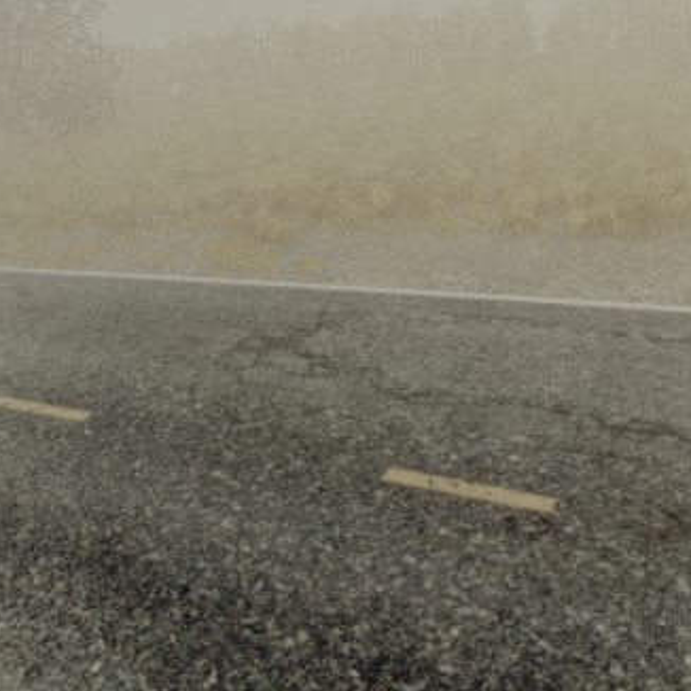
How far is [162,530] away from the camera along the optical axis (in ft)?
21.2

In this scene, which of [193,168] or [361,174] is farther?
[193,168]

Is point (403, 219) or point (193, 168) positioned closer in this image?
point (403, 219)

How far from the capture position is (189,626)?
5454 mm

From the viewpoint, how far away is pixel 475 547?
5.38 metres

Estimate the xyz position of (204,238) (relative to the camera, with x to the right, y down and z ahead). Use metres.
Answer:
(-2.66, -1.99, 13.78)

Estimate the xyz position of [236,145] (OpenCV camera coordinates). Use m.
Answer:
(-2.67, -4.97, 18.26)

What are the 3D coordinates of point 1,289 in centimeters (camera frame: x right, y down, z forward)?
(-617, -93, 1313)

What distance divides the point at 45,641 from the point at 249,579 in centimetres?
177

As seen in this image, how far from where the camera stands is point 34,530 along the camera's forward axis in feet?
22.8

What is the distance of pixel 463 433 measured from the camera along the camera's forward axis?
6.65m

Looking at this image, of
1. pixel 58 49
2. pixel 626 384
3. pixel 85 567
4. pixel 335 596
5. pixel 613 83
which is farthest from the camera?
pixel 58 49

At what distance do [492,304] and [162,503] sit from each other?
4.79 m

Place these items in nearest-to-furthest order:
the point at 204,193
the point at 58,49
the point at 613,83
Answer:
the point at 204,193 → the point at 613,83 → the point at 58,49

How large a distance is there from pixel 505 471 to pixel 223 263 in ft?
24.8

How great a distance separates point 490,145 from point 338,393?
356 inches

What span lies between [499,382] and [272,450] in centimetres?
254

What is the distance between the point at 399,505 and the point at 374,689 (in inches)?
69.4

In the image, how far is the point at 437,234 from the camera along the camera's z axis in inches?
457

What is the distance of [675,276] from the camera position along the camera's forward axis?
28.8 feet

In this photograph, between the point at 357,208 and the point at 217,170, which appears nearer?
the point at 357,208

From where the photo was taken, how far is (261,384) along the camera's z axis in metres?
8.28
